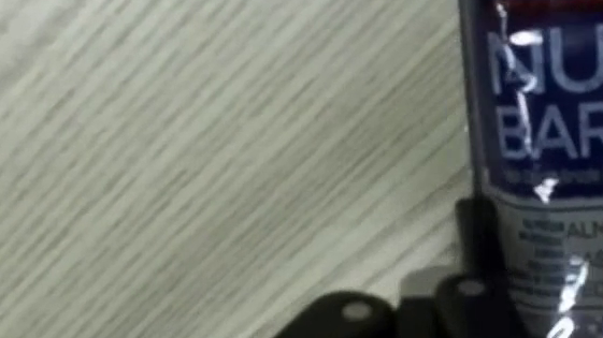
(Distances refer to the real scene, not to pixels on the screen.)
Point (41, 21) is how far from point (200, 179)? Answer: 49 millimetres
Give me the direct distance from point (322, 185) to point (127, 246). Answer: 49 millimetres
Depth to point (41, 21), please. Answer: 187 millimetres
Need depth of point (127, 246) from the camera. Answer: 194 millimetres
